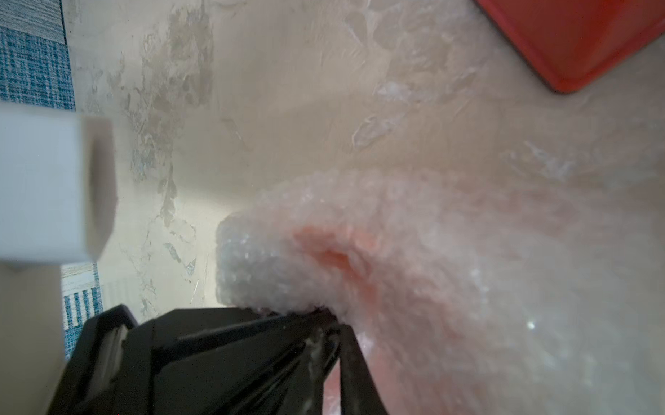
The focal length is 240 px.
Q: Tell me the distance between the surface at (92, 405) and the surface at (136, 283).
A: 38.3 centimetres.
Q: Does the surface at (154, 158) or the surface at (500, 20) sit farther from the camera?
A: The surface at (154, 158).
Q: Of the surface at (136, 283) and the surface at (92, 405), which lies nearer to the camera?
A: The surface at (92, 405).
Q: For this image, determine the depth of the surface at (294, 325).
A: 10.5 centimetres.
Q: What's the range from the camera to the surface at (176, 294)?
A: 30.2 centimetres.
Q: Tell me the distance between the surface at (176, 294) and the surface at (540, 131).
A: 37.0 centimetres.
Q: What's the range from the camera to the surface at (540, 131)?
A: 10.0 centimetres.
Q: How far do you reckon the surface at (154, 158) is from the surface at (294, 325)?
A: 29.0 centimetres.
